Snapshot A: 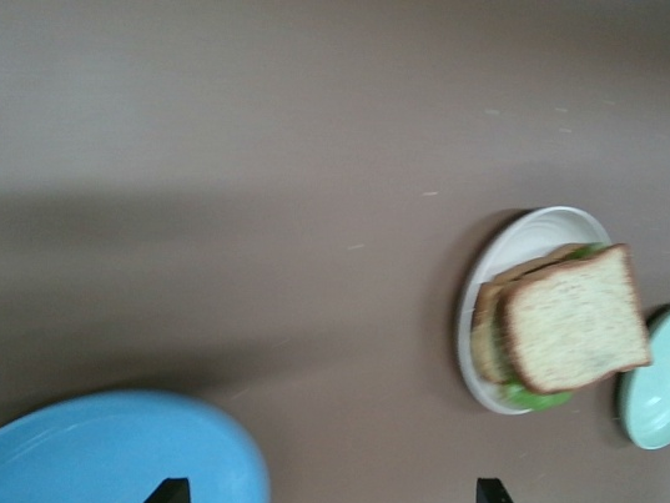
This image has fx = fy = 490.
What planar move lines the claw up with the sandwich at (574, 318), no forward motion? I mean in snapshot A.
right 19.1 cm / up 2.8 cm
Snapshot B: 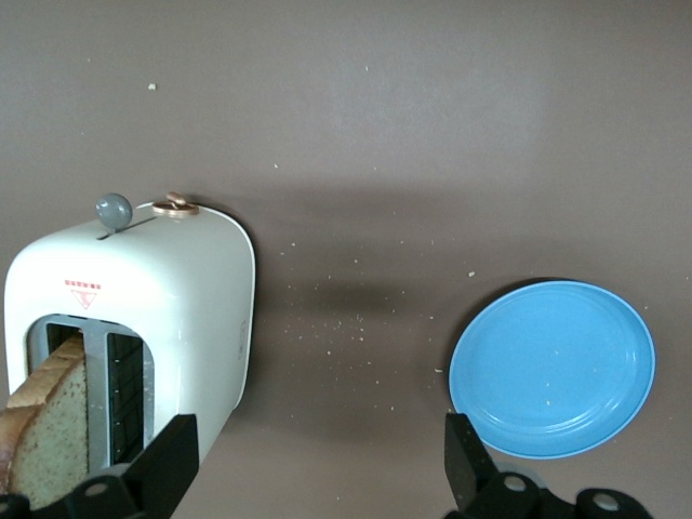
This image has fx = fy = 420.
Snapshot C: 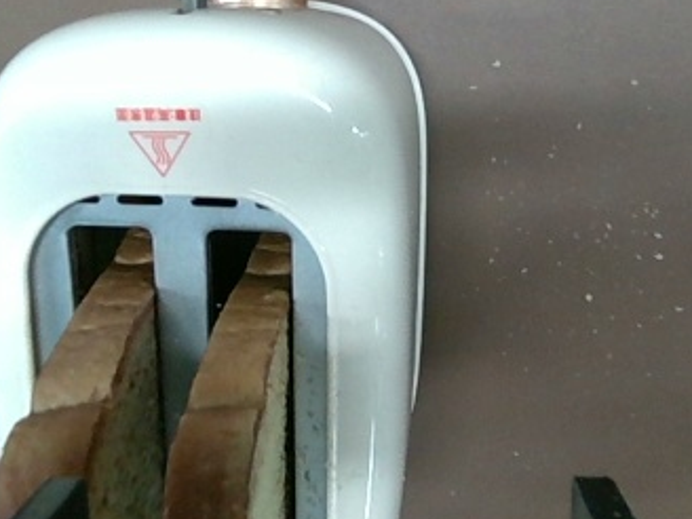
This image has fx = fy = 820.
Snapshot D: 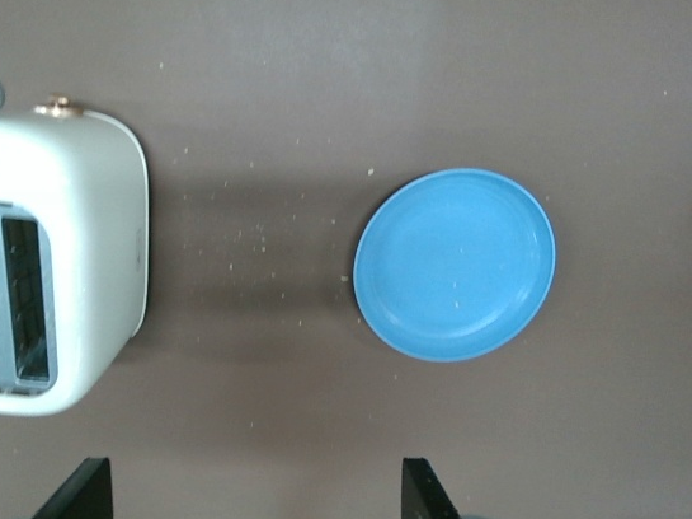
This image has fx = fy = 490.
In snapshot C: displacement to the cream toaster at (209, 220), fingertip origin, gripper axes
left 4.0 cm / up 4.6 cm / forward 7.6 cm
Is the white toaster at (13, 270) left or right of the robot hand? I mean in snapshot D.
left
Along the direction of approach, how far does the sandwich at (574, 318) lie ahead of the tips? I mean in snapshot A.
25.7 cm
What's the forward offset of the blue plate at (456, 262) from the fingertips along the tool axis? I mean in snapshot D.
34.1 cm
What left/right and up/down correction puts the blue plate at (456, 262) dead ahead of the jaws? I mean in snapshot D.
right 17.9 cm / up 5.2 cm
